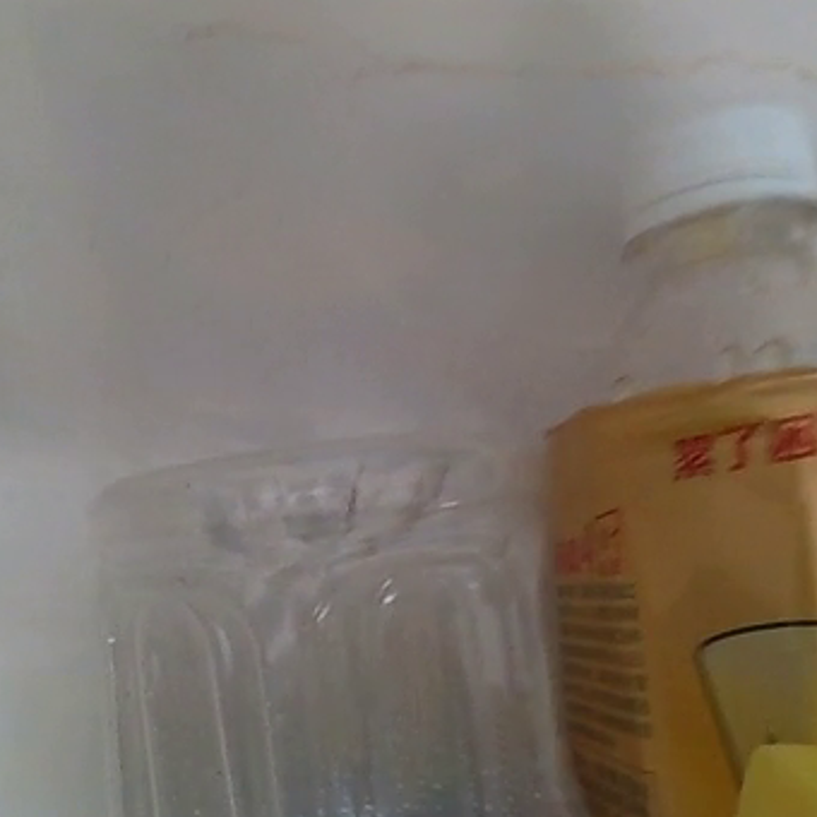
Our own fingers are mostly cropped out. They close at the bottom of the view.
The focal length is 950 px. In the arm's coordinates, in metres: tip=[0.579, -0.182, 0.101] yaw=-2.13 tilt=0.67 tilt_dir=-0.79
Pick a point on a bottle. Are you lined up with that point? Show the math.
Bottle: pixel (791, 563)
Spot straight below the gripper: (289, 728)
Error right in the image: about 0.057 m
Error up in the image: about 0.024 m
Image right, in the arm's axes = (cos(yaw), sin(yaw)) = (cos(-2.13), sin(-2.13)) = (-0.531, -0.848)
Image up, in the arm's axes = (-sin(yaw), cos(yaw)) = (0.848, -0.531)
Move = error right * image right + error up * image up = 0.057 * (-0.531, -0.848) + 0.024 * (0.848, -0.531) = (-0.010, -0.061) m
Goal = tip + move = (0.579, -0.182) + (-0.010, -0.061) = (0.569, -0.243) m
Distance to move = sqrt((-0.010)^2 + (-0.061)^2) = 0.062 m
Lined up (within 0.02 m)? 0.062 >= 0.02, so no
